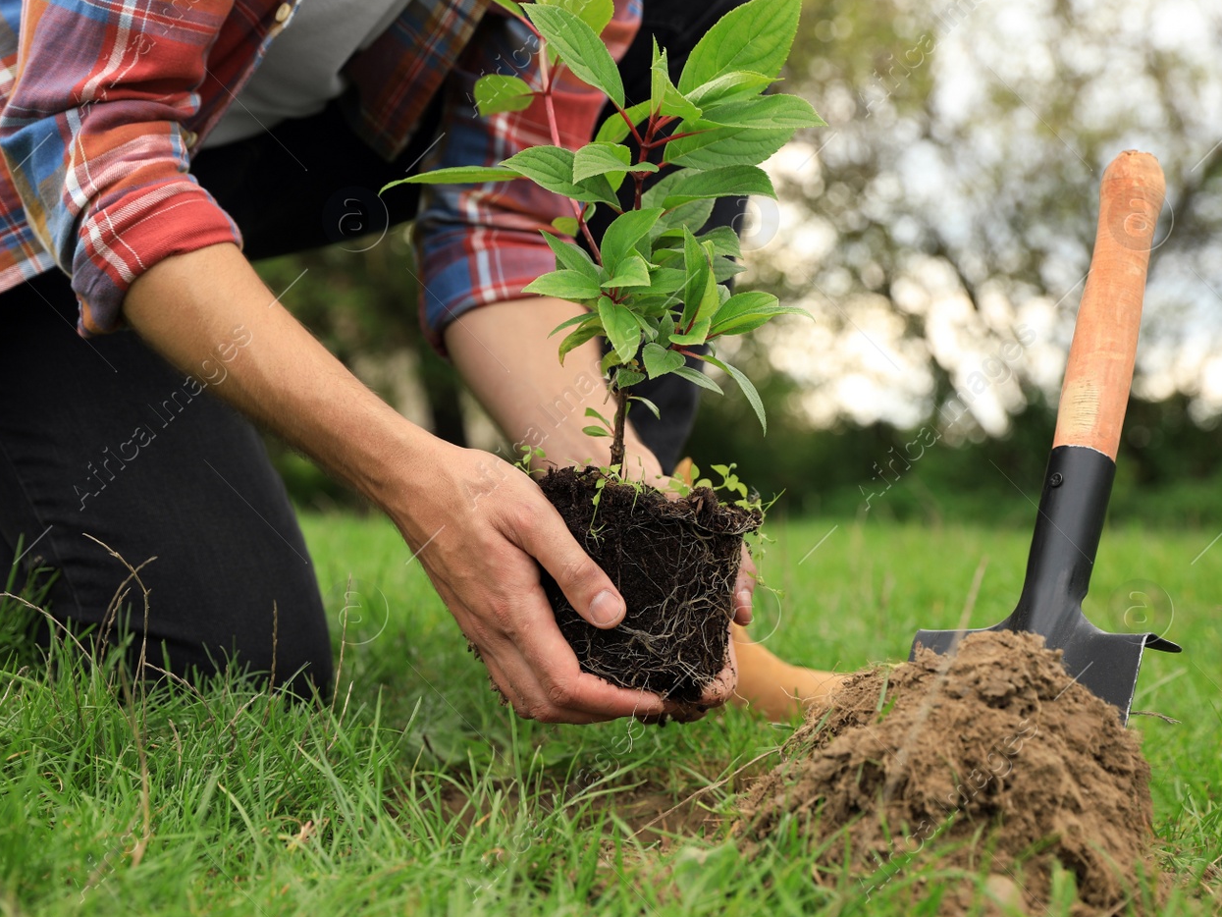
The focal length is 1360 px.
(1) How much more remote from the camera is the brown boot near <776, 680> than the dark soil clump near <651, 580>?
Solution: 0.20 meters
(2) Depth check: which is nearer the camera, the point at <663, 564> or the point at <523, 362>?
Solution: the point at <663, 564>
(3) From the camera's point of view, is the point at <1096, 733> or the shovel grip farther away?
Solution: the shovel grip
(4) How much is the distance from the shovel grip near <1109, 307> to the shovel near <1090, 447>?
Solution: 0.07 meters
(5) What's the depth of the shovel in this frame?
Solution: 0.72 meters
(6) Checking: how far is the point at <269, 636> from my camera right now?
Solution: 0.90 meters
